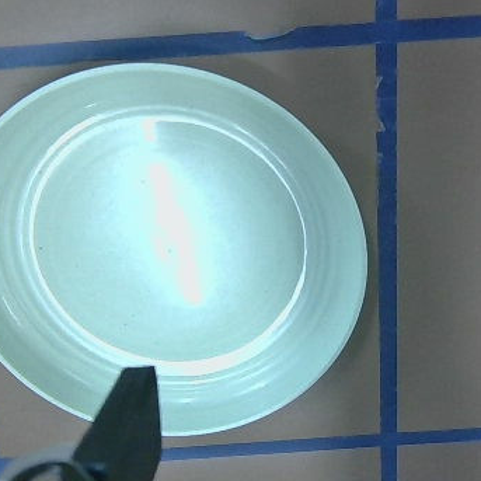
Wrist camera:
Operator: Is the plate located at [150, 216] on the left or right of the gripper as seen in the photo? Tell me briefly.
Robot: Relative to my fingers, the plate located at [150, 216] is on my left.
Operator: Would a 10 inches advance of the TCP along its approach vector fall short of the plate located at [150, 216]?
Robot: nope
